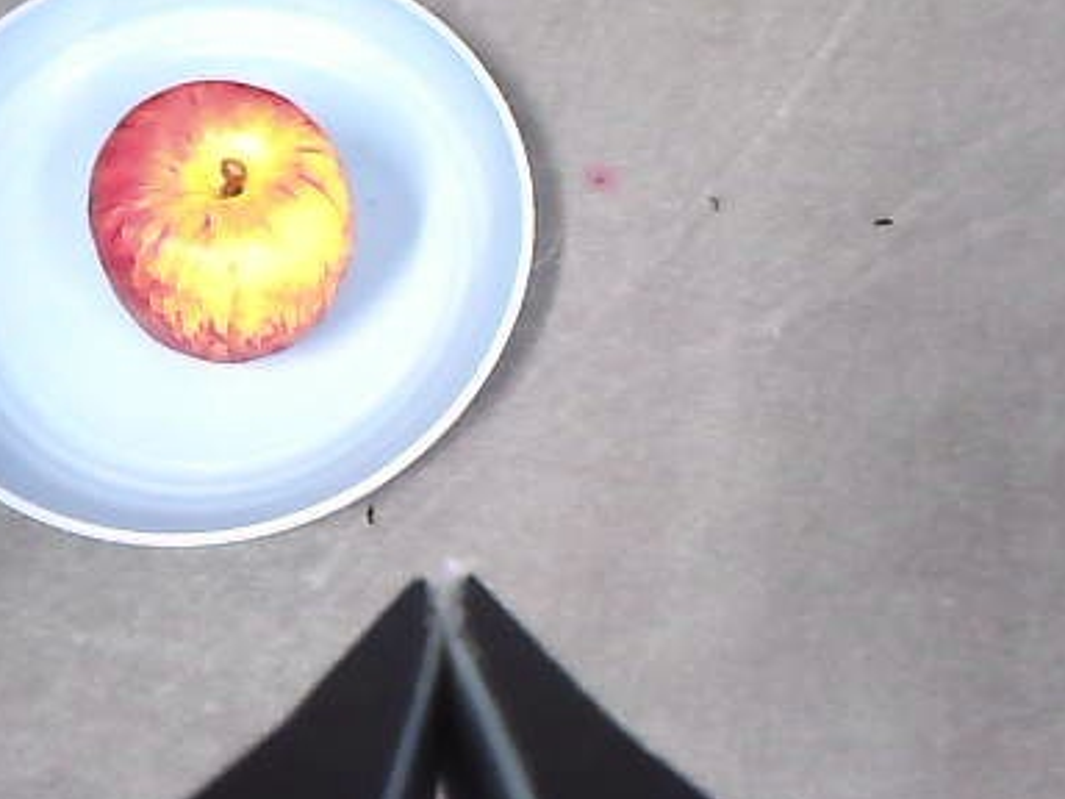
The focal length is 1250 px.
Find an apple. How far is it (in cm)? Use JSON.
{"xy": [220, 203], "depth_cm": 32.5}
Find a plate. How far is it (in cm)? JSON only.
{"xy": [123, 439], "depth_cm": 37.4}
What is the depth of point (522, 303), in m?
0.388
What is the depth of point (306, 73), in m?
0.419
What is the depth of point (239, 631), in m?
0.352
